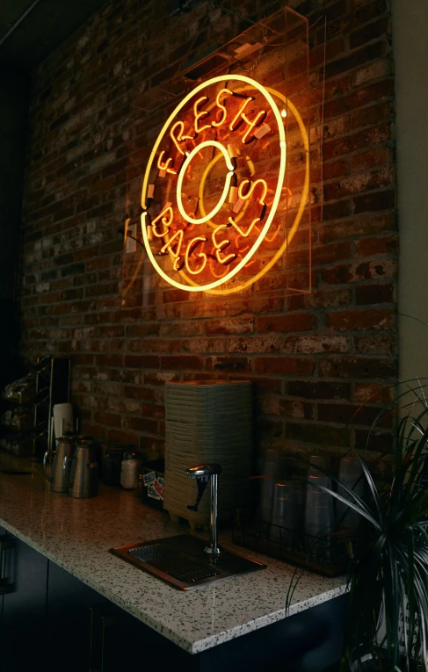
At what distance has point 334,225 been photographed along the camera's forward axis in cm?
176

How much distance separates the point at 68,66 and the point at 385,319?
2876 mm

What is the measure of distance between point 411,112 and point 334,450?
1.06 meters

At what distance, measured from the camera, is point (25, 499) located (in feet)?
6.97

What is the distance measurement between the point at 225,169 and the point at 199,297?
1.74ft

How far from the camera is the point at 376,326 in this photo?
1620 mm

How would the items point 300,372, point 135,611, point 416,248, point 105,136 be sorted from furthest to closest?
point 105,136 > point 300,372 > point 416,248 > point 135,611

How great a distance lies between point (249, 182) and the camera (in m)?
1.97

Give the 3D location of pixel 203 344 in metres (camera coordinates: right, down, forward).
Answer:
(-0.04, 0.04, 2.22)

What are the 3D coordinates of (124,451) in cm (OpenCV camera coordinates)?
(-41, 53, 241)

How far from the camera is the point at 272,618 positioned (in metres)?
1.21

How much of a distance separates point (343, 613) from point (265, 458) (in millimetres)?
514

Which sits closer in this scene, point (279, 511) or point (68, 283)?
point (279, 511)

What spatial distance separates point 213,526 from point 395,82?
1.45m

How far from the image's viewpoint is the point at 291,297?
6.17 feet

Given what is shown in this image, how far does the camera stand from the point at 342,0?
1.78 m

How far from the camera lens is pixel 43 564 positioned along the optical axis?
67.6 inches

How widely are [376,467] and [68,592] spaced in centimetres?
99

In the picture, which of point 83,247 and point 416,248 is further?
point 83,247

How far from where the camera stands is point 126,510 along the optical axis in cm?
203

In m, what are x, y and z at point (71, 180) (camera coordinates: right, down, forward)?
(-0.88, -0.96, 3.28)

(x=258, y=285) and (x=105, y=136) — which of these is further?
(x=105, y=136)

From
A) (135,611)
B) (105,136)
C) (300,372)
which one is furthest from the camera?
(105,136)
